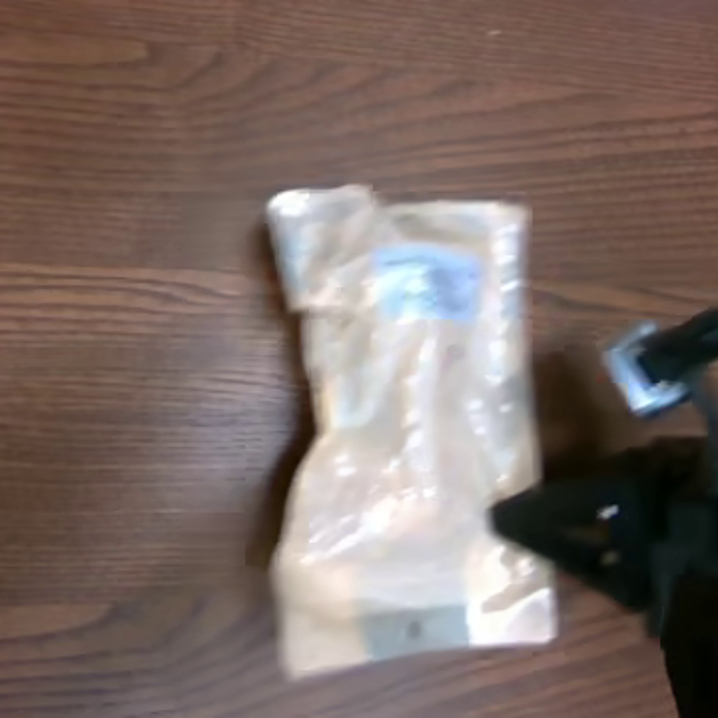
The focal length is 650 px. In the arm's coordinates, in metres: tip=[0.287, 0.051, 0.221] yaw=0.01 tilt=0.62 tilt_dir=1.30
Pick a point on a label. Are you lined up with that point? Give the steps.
Label: pixel (425, 276)
Going straight down, the gripper lands at: (217, 491)
Error right in the picture ≈ 0.099 m
Error up in the picture ≈ 0.108 m
Picture right, in the arm's axes = (cos(yaw), sin(yaw)) = (cos(0.01), sin(0.01)) = (1.000, 0.010)
Picture up, in the arm's axes = (-sin(yaw), cos(yaw)) = (-0.010, 1.000)
Move = error right × picture right + error up × picture up = 0.099 × (1.000, 0.010) + 0.108 × (-0.010, 1.000) = (0.098, 0.109) m
New position = tip + move = (0.287, 0.051) + (0.098, 0.109) = (0.385, 0.160) m
Length of the move = √(0.098² + 0.109²) = 0.147 m
Lined up (within 0.02 m)? 0.147 ≥ 0.02, so no
